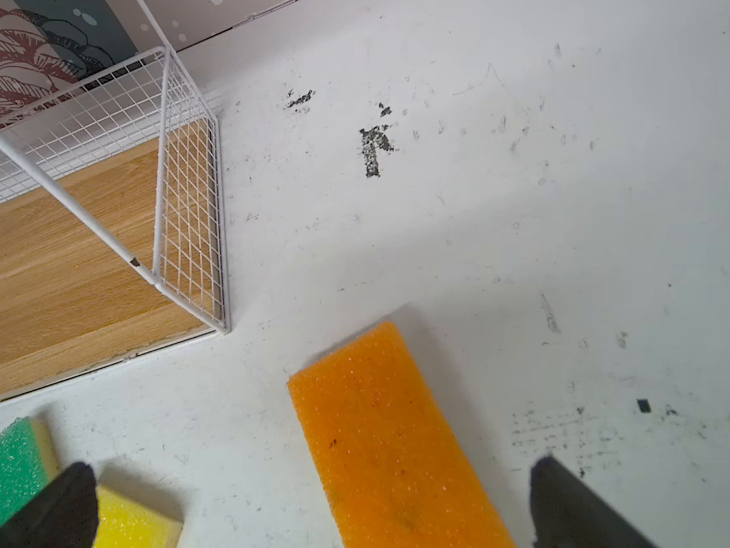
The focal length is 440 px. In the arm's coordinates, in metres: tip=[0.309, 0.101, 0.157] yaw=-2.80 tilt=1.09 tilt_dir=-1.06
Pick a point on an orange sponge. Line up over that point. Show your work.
Orange sponge: pixel (405, 474)
Where the gripper would land: (394, 513)
Offset right in the image ≈ 0.007 m
Offset up in the image ≈ 0.014 m
Image right, in the arm's axes = (cos(yaw), sin(yaw)) = (cos(-2.80), sin(-2.80)) = (-0.942, -0.335)
Image up, in the arm's axes = (-sin(yaw), cos(yaw)) = (0.335, -0.942)
Move = offset right × image right + offset up × image up = 0.007 × (-0.942, -0.335) + 0.014 × (0.335, -0.942) = (-0.002, -0.016) m
Goal = tip + move = (0.309, 0.101) + (-0.002, -0.016) = (0.307, 0.085) m
Distance to move = √((-0.002)² + (-0.016)²) = 0.016 m
Lined up before the move (within 0.02 m)? 0.016 < 0.02, so yes
